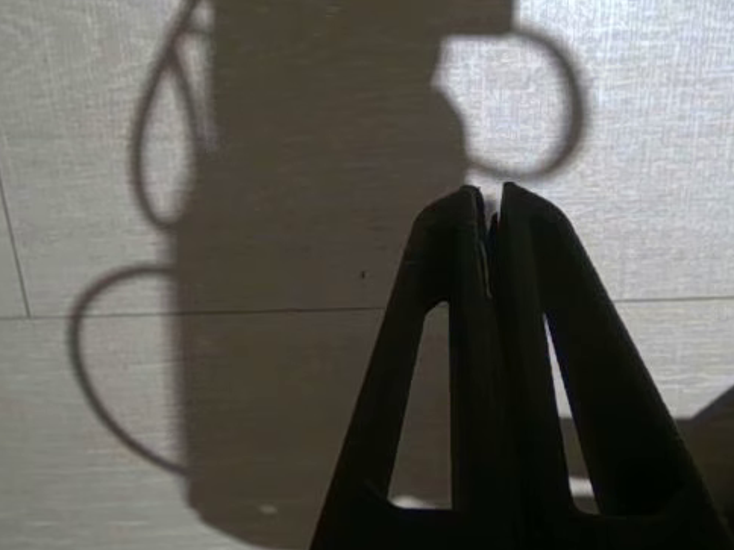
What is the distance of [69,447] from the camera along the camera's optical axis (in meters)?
0.519

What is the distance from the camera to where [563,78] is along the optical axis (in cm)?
42.5

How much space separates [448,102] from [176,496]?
0.836 feet

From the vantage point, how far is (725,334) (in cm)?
47.0

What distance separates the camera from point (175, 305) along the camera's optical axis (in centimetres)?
48.0

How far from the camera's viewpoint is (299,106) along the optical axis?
437mm

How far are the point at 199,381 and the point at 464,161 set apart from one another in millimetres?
173

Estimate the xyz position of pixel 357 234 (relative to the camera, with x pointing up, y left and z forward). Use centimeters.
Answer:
(1.9, 0.4, 46.0)

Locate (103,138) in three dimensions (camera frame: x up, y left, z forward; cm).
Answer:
(6.2, 11.8, 44.8)

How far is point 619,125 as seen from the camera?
432 mm

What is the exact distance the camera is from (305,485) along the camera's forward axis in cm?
52.0

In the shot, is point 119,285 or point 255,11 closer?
point 255,11

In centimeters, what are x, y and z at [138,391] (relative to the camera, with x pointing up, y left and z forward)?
(-5.8, 11.4, 50.2)

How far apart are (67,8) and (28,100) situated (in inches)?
1.84

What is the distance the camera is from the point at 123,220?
46.4 centimetres

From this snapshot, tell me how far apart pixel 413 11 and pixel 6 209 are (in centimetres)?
21.0

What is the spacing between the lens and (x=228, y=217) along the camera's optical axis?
1.510 feet

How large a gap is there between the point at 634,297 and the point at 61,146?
27.4cm

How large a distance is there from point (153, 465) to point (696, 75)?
33.0cm
